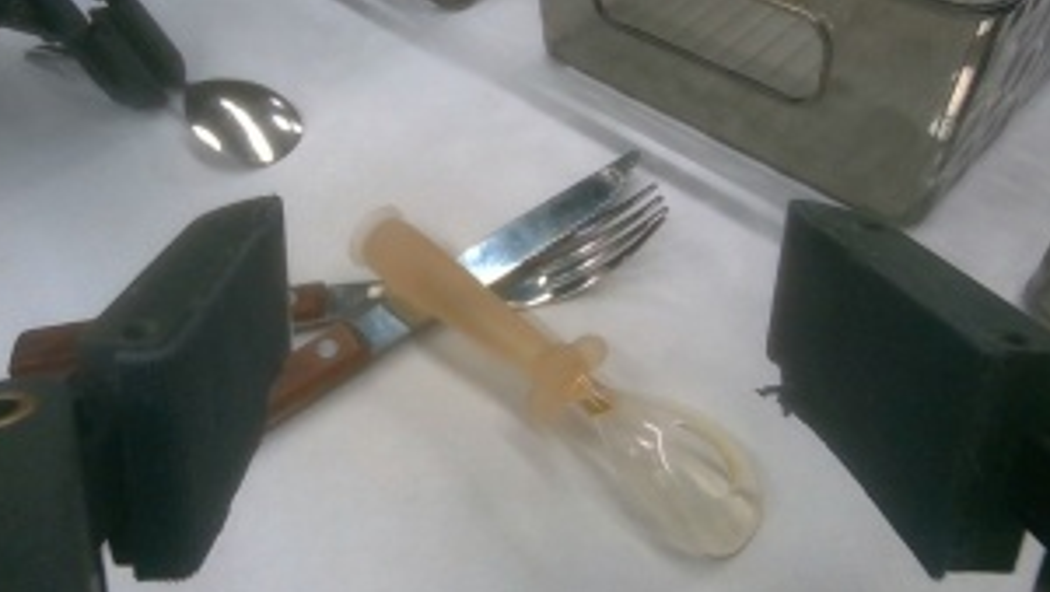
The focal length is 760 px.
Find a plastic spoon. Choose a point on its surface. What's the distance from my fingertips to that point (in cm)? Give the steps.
Where the fingertips would meet: pixel (521, 237), depth: about 11.2 cm
Plastic spoon: pixel (677, 460), depth: about 18.4 cm
Ahead = object depth - fingertip depth = 18.4 - 11.2 = 7.2 cm
Right of the fingertips: about 4.4 cm
Down from the fingertips: about 5.8 cm
Total distance = sqrt(ahead^2 + right^2 + down^2) = sqrt(7.2^2 + 4.4^2 + 5.8^2) = 10.2 cm
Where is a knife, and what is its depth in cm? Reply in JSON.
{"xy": [334, 355], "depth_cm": 21.0}
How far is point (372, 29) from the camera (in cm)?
34.3
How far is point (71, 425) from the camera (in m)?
0.062
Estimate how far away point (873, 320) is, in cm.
8.2
